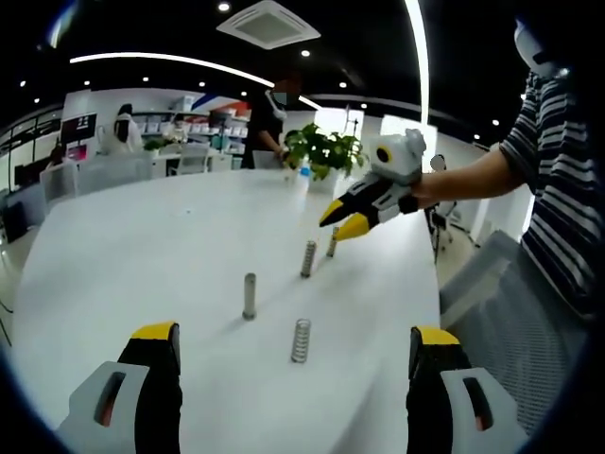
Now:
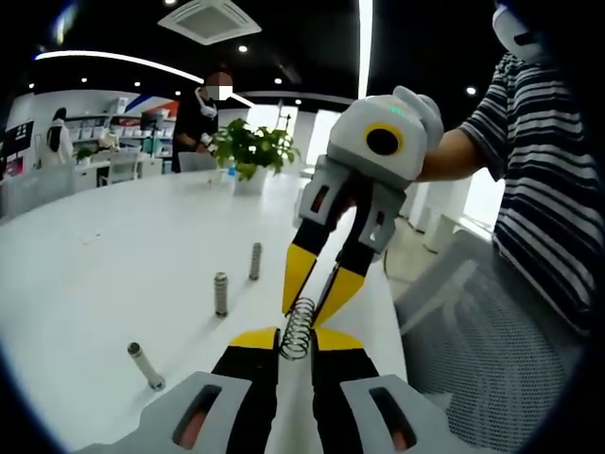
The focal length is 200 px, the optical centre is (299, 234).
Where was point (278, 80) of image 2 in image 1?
[343, 84]
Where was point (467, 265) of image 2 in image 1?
[499, 262]
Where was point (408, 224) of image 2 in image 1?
[468, 237]
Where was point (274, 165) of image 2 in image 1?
[345, 168]
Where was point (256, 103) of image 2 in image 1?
[323, 106]
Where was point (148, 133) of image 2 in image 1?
[216, 131]
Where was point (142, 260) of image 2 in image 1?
[234, 233]
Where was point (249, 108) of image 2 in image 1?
[315, 110]
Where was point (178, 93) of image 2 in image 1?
[244, 93]
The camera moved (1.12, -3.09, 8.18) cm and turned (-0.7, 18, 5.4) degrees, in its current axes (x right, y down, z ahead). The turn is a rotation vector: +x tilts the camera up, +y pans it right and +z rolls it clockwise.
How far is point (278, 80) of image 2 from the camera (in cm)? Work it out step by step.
Match in image 1: (343, 84)
Lens distortion: too large to triangulate
Depth by eye: about 365.8 cm
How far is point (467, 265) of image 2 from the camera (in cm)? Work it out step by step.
Match in image 1: (499, 262)
Lens distortion: too large to triangulate
Depth by eye: about 21.3 cm
